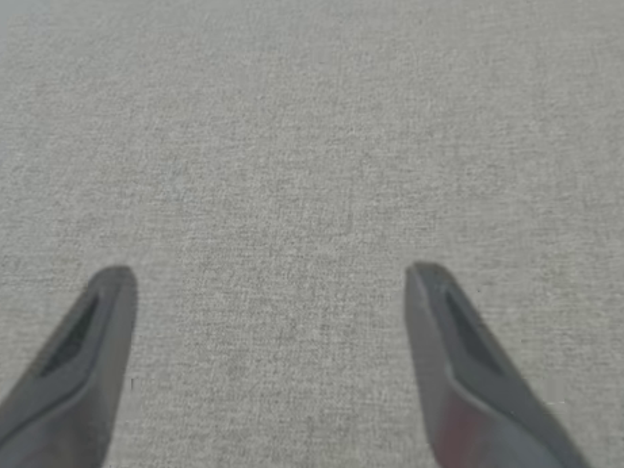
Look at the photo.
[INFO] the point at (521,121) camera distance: 22.9 cm
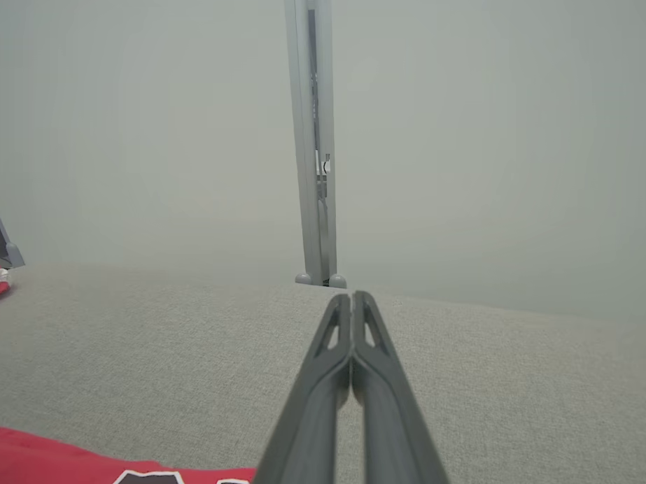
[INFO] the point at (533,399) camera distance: 24.1 cm
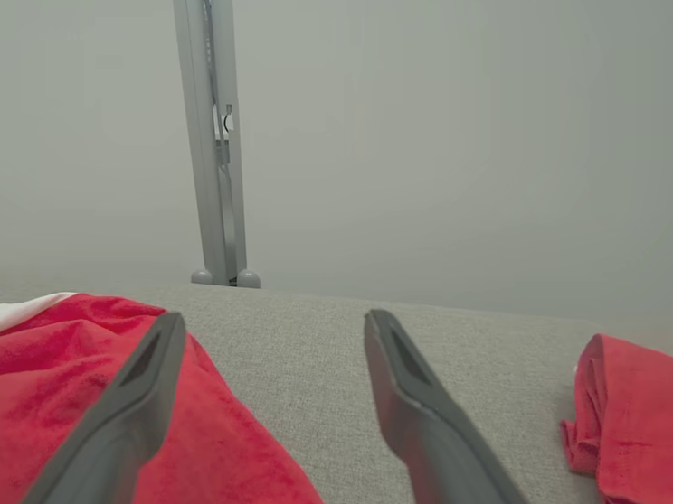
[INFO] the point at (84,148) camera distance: 64.5 cm
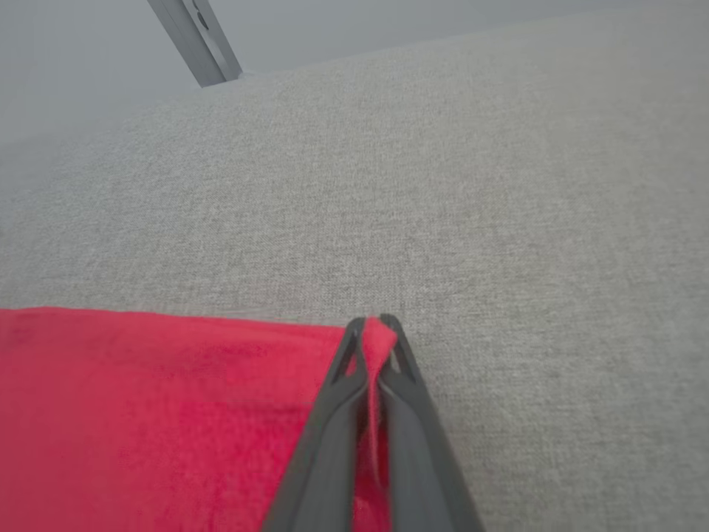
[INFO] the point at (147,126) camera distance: 25.6 cm
